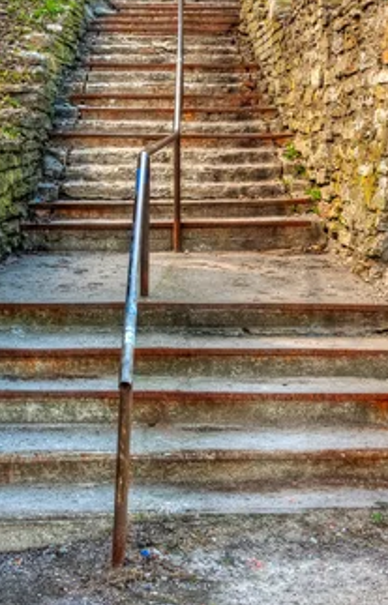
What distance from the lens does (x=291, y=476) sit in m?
3.22

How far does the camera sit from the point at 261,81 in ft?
22.7

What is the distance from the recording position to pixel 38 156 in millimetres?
5689

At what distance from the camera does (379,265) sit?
4.31m

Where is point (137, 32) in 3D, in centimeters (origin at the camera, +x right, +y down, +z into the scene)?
(-57, -273, 773)

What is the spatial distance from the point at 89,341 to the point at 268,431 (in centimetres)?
96

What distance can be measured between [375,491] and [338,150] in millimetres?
2424

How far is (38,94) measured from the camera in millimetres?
5672

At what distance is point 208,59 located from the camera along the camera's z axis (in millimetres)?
7320

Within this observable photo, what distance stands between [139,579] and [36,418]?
3.33 ft

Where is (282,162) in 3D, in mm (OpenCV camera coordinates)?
(665, -1058, 5875)

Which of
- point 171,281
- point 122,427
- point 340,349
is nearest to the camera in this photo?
point 122,427

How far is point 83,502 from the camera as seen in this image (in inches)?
118

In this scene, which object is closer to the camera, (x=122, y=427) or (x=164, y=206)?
(x=122, y=427)

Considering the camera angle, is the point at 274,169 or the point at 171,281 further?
the point at 274,169

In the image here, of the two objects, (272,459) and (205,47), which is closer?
(272,459)

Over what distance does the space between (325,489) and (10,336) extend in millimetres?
1662

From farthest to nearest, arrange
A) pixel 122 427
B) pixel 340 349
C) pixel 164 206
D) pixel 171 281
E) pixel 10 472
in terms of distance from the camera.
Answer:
1. pixel 164 206
2. pixel 171 281
3. pixel 340 349
4. pixel 10 472
5. pixel 122 427

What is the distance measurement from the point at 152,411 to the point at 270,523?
741mm

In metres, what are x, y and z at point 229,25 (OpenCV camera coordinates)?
(0.38, -2.90, 8.01)

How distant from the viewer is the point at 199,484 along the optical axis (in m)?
3.18

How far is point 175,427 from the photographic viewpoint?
341 centimetres

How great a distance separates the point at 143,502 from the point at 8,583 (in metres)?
0.56
